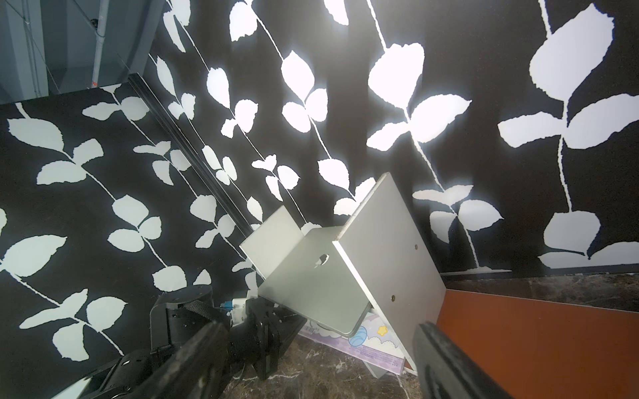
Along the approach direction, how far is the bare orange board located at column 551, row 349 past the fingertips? approx. 10.8 centimeters
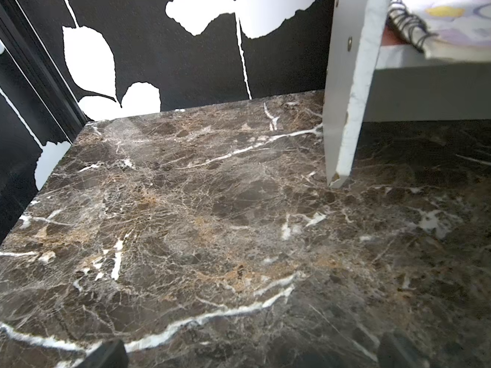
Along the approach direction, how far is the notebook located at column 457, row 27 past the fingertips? approx. 8.0 centimeters
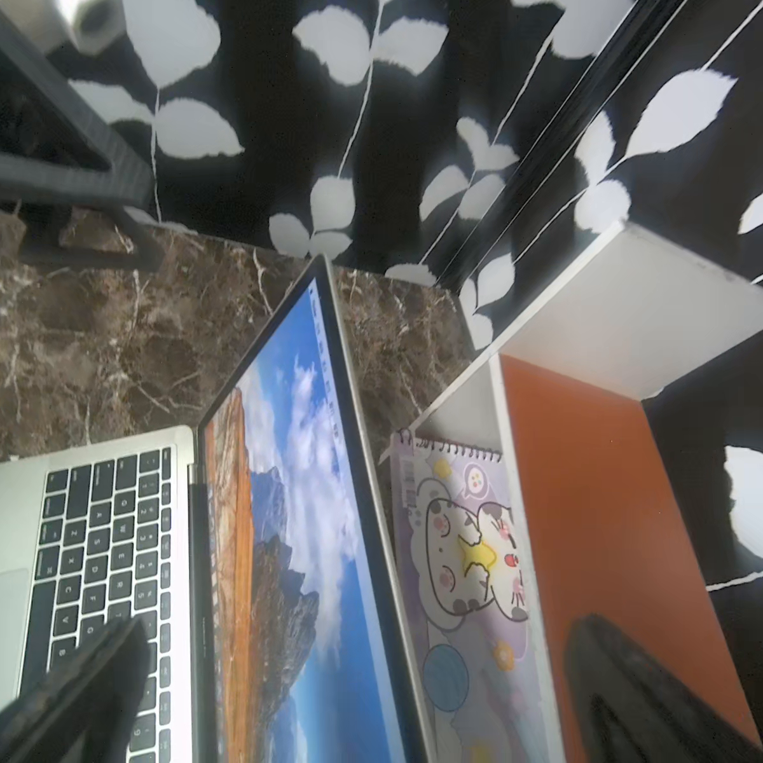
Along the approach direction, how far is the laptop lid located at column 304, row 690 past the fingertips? approx. 5.4 centimeters
